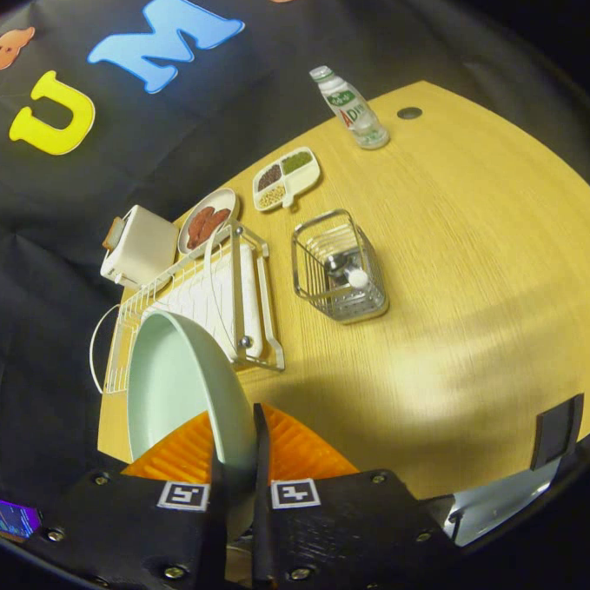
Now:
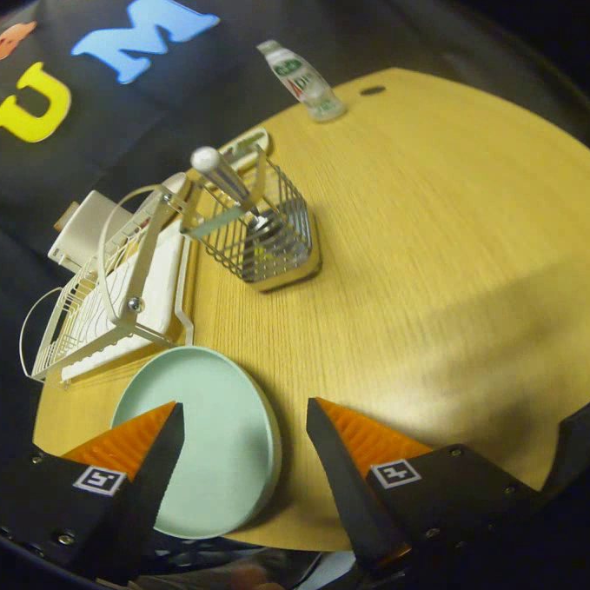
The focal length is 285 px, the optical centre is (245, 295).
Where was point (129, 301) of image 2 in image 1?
[242, 341]
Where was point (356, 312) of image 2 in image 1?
[418, 344]
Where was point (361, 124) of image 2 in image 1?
[405, 153]
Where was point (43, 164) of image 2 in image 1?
[72, 177]
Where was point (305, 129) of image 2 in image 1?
[350, 153]
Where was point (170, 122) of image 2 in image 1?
[205, 133]
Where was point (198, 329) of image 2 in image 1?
[287, 351]
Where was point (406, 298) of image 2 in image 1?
[452, 335]
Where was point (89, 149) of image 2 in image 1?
[121, 162]
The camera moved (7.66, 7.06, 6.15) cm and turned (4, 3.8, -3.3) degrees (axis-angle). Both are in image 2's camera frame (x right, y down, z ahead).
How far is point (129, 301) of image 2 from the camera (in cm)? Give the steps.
In image 1: (242, 341)
Lens distortion: too large to triangulate
Estimated depth ≈ 23.8 cm
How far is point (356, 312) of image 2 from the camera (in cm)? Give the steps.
In image 1: (418, 344)
Lens distortion: too large to triangulate
Estimated depth ≈ 19.4 cm
